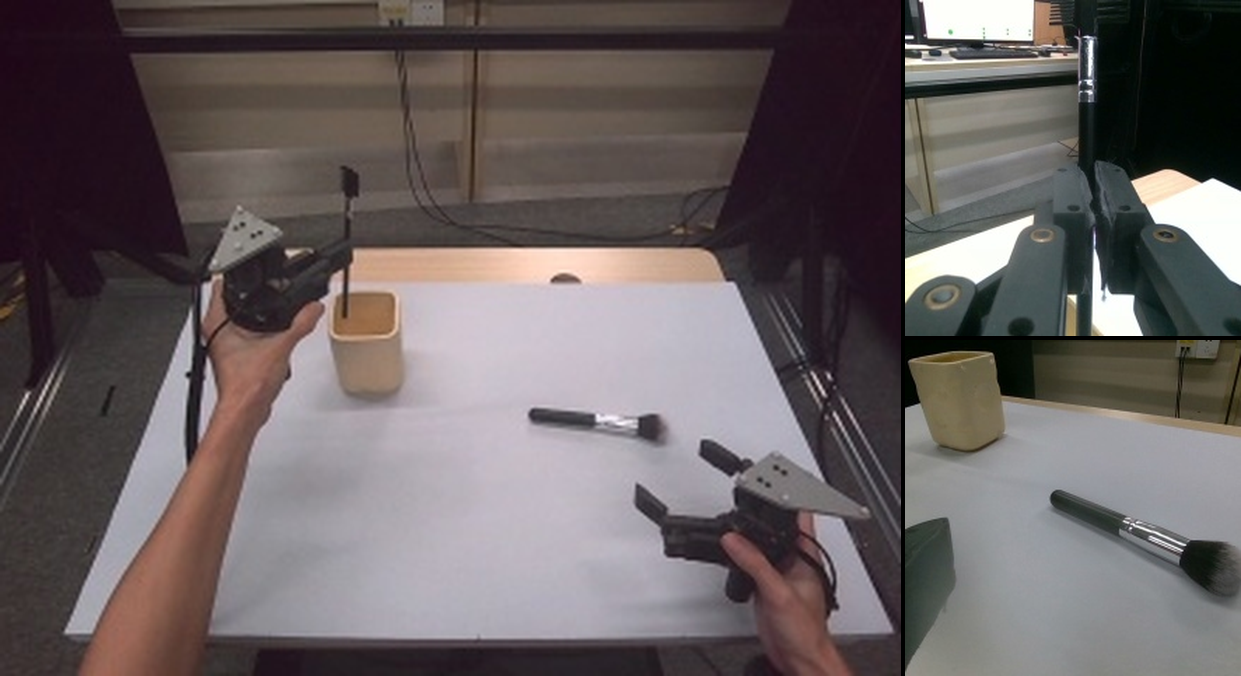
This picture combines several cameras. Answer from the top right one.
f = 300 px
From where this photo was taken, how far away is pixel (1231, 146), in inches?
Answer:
about 45.0 in
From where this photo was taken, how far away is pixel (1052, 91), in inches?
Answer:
about 65.6 in
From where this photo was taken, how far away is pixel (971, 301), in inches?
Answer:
about 2.2 in
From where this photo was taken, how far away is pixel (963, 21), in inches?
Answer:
about 58.7 in
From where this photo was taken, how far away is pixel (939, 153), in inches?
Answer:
about 54.6 in
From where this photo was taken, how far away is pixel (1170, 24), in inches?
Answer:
about 50.9 in
